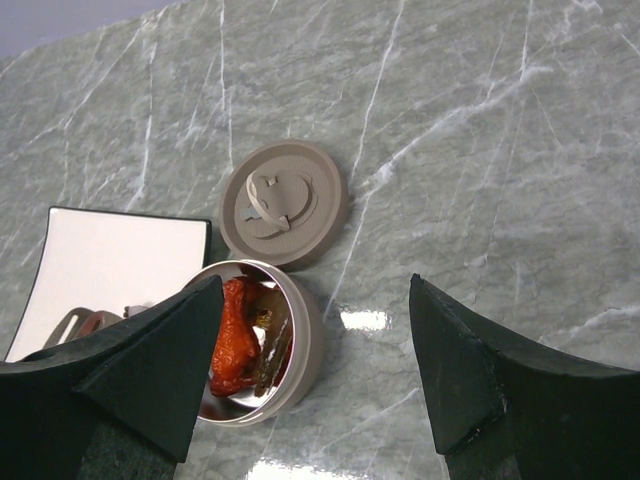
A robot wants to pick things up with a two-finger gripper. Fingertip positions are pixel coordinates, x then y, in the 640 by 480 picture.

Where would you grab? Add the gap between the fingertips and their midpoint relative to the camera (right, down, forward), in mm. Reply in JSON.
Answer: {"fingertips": [[251, 211], [292, 206]], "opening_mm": 38, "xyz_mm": [-46, -24, 326]}

